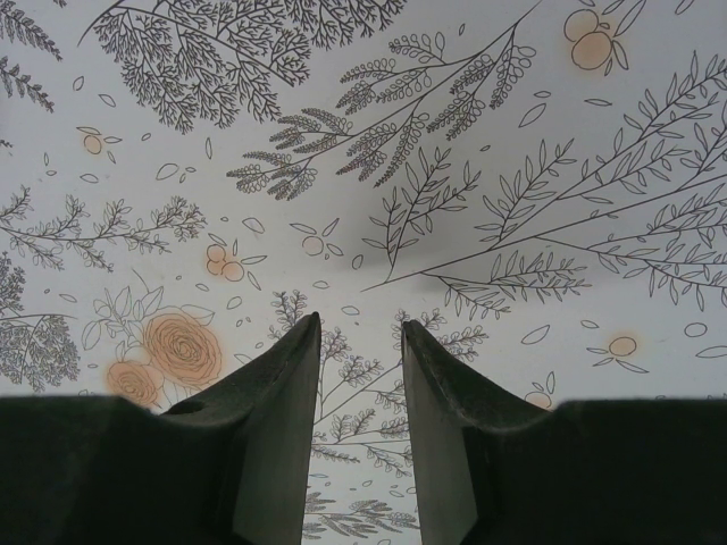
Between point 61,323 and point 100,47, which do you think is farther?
point 61,323

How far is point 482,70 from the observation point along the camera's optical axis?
0.435ft

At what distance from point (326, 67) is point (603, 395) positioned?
15.2cm

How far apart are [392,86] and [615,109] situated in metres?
0.066

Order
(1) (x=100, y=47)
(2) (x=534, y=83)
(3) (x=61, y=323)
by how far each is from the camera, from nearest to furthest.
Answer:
(2) (x=534, y=83)
(1) (x=100, y=47)
(3) (x=61, y=323)

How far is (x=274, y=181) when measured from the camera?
16.0cm

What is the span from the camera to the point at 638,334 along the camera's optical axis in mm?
153

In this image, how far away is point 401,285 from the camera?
6.52 inches

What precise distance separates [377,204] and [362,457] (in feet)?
0.388

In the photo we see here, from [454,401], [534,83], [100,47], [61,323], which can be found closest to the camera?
[454,401]

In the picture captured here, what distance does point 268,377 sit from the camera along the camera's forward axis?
0.092 metres

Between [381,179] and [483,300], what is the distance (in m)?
0.056

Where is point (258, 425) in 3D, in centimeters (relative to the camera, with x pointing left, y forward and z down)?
(1.6, 6.5, 2.3)

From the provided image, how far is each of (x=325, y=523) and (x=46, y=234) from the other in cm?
19.1

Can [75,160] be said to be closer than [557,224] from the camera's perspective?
No

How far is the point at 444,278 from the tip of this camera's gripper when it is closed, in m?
0.036

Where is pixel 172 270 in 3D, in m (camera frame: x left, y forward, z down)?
(0.081, 0.186, 0.000)

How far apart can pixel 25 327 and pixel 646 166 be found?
274mm

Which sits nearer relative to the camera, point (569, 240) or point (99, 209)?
point (569, 240)

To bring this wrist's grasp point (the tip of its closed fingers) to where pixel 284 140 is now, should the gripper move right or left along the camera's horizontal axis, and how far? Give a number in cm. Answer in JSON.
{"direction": "left", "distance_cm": 2.6}

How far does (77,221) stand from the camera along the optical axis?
0.613 ft

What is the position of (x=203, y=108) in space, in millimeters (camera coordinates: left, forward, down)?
(57, 156, -57)

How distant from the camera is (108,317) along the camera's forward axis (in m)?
0.204

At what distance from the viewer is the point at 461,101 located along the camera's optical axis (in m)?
0.137

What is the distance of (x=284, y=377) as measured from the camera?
9.2 centimetres

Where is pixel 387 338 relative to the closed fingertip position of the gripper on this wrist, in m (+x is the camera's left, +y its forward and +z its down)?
(-0.010, 0.027, 0.008)

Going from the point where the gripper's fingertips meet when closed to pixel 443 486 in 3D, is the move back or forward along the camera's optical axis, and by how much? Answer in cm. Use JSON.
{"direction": "back", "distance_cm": 7.9}
